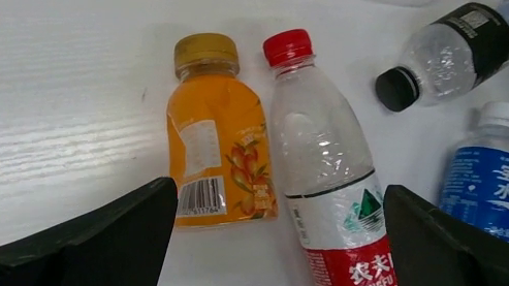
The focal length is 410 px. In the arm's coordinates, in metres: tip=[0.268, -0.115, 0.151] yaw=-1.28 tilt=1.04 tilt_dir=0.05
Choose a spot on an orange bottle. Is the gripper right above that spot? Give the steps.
Orange bottle: at (217, 152)
Going straight down, the gripper lands at: (234, 189)
Offset right in the image ≈ -0.009 m
Offset up in the image ≈ 0.019 m
Image right, in the arm's axes = (cos(yaw), sin(yaw)) = (cos(-1.28), sin(-1.28)) = (0.287, -0.958)
Image up, in the arm's axes = (-sin(yaw), cos(yaw)) = (0.958, 0.287)
Move = offset right × image right + offset up × image up = -0.009 × (0.287, -0.958) + 0.019 × (0.958, 0.287) = (0.016, 0.014) m
Target = tip + move = (0.268, -0.115) + (0.016, 0.014) = (0.284, -0.101) m
Length of the move = √(0.016² + 0.014²) = 0.021 m
Lined up (within 0.02 m)? 0.021 ≥ 0.02, so no
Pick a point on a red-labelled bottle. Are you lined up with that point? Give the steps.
Red-labelled bottle: at (328, 192)
Going straight down, the gripper lands at: (234, 189)
Offset right in the image ≈ 0.061 m
Offset up in the image ≈ -0.001 m
Image right, in the arm's axes = (cos(yaw), sin(yaw)) = (cos(-1.28), sin(-1.28)) = (0.287, -0.958)
Image up, in the arm's axes = (-sin(yaw), cos(yaw)) = (0.958, 0.287)
Move = offset right × image right + offset up × image up = 0.061 × (0.287, -0.958) + (-0.001) × (0.958, 0.287) = (0.017, -0.059) m
Target = tip + move = (0.268, -0.115) + (0.017, -0.059) = (0.285, -0.174) m
Length of the move = √(0.017² + (-0.059)²) = 0.061 m
Lined up (within 0.02 m)? 0.061 ≥ 0.02, so no
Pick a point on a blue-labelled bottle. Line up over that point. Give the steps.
Blue-labelled bottle: at (485, 190)
Going straight down, the gripper lands at: (234, 189)
Offset right in the image ≈ 0.192 m
Offset up in the image ≈ 0.002 m
Image right, in the arm's axes = (cos(yaw), sin(yaw)) = (cos(-1.28), sin(-1.28)) = (0.287, -0.958)
Image up, in the arm's axes = (-sin(yaw), cos(yaw)) = (0.958, 0.287)
Move = offset right × image right + offset up × image up = 0.192 × (0.287, -0.958) + 0.002 × (0.958, 0.287) = (0.057, -0.183) m
Target = tip + move = (0.268, -0.115) + (0.057, -0.183) = (0.325, -0.298) m
Length of the move = √(0.057² + (-0.183)²) = 0.192 m
Lined up before moving (within 0.02 m)? 0.192 ≥ 0.02, so no
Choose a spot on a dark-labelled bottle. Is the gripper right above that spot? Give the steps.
Dark-labelled bottle: at (457, 50)
Going straight down, the gripper lands at: (234, 189)
Offset right in the image ≈ 0.162 m
Offset up in the image ≈ 0.102 m
Image right, in the arm's axes = (cos(yaw), sin(yaw)) = (cos(-1.28), sin(-1.28)) = (0.287, -0.958)
Image up, in the arm's axes = (-sin(yaw), cos(yaw)) = (0.958, 0.287)
Move = offset right × image right + offset up × image up = 0.162 × (0.287, -0.958) + 0.102 × (0.958, 0.287) = (0.144, -0.126) m
Target = tip + move = (0.268, -0.115) + (0.144, -0.126) = (0.412, -0.241) m
Length of the move = √(0.144² + (-0.126)²) = 0.191 m
Lined up (within 0.02 m)? 0.191 ≥ 0.02, so no
